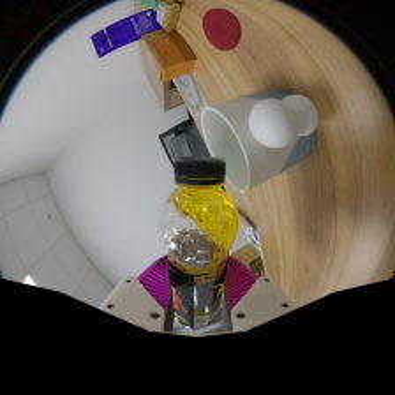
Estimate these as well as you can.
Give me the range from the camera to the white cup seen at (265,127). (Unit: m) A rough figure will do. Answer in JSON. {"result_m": 0.08}
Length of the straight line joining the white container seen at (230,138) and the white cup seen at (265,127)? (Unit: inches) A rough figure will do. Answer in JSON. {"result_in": 4}
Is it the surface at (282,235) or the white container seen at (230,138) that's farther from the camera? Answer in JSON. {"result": "surface at (282,235)"}
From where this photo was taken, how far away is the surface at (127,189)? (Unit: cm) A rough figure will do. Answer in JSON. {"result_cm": 154}
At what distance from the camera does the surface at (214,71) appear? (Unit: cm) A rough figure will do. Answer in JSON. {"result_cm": 21}
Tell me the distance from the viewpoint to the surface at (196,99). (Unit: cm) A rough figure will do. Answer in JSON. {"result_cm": 37}
